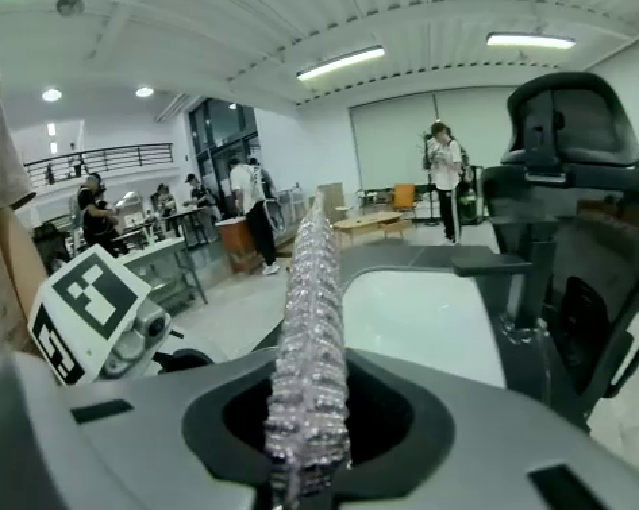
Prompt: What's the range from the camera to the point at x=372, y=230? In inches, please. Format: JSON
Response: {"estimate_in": 99.9}

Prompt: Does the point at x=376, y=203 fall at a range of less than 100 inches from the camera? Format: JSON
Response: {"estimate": false}

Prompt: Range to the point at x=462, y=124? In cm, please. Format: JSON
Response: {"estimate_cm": 282.2}

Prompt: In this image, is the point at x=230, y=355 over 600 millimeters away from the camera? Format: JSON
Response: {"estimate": true}

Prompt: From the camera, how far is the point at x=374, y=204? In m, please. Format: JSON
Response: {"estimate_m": 4.016}

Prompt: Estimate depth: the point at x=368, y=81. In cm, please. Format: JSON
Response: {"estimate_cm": 309.9}

